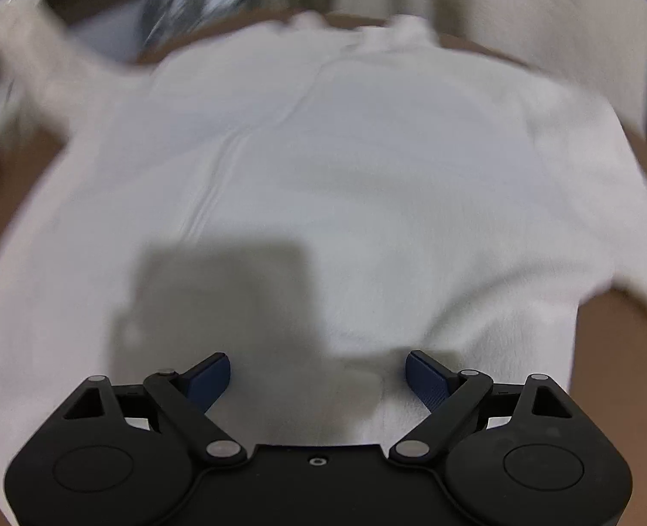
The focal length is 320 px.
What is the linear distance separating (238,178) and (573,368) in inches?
10.25

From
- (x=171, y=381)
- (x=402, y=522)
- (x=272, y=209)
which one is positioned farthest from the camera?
(x=272, y=209)

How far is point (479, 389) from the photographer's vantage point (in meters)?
0.08

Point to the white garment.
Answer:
(321,180)

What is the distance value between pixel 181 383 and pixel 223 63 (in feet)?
1.18

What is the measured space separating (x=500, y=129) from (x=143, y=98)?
0.38 meters

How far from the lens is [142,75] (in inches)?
12.93

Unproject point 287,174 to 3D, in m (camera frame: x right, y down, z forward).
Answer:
(-0.024, -0.060, 0.208)

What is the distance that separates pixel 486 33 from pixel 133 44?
40.24 inches

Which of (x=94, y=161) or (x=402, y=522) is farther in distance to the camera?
(x=94, y=161)

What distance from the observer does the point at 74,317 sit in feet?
0.57

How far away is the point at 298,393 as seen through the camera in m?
0.14

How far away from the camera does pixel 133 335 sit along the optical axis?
0.529 ft

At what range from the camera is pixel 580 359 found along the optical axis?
148 millimetres

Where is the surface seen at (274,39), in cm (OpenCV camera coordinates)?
(-5.8, -27.8, 31.8)

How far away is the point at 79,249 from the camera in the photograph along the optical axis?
7.88 inches

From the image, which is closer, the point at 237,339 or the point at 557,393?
the point at 557,393

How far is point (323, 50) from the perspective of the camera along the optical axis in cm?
32.6
